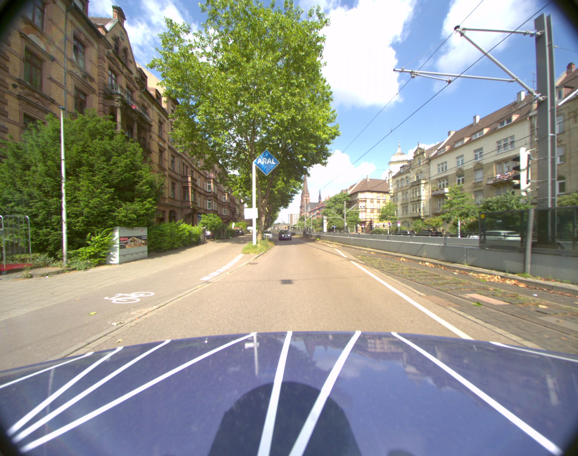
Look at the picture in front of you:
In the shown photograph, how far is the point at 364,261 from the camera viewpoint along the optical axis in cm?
1033

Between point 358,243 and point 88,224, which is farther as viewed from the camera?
point 358,243

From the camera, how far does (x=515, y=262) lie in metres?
5.87

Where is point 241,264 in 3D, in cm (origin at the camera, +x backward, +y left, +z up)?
(-1020, 247, -171)

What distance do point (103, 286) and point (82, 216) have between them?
3.19m

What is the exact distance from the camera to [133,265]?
9.11 metres

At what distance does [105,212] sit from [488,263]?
13750 millimetres

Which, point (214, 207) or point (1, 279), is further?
point (214, 207)

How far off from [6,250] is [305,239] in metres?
27.9

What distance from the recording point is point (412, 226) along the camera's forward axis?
48.1 metres

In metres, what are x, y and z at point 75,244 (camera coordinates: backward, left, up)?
(-7.61, 8.05, -0.54)

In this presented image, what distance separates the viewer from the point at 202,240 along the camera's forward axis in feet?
63.9

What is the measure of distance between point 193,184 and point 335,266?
28241 mm

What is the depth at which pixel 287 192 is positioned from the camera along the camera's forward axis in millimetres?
42547

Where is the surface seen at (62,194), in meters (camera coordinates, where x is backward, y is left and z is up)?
(-7.01, 7.85, 1.25)

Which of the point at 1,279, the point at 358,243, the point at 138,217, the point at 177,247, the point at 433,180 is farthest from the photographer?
the point at 433,180

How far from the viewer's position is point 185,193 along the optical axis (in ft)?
104

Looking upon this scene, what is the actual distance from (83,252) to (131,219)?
295 centimetres

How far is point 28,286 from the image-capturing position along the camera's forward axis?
580 cm

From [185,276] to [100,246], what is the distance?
3.70 m

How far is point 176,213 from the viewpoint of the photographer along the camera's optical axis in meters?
28.3

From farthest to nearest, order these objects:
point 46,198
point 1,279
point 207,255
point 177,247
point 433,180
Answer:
1. point 433,180
2. point 177,247
3. point 207,255
4. point 46,198
5. point 1,279
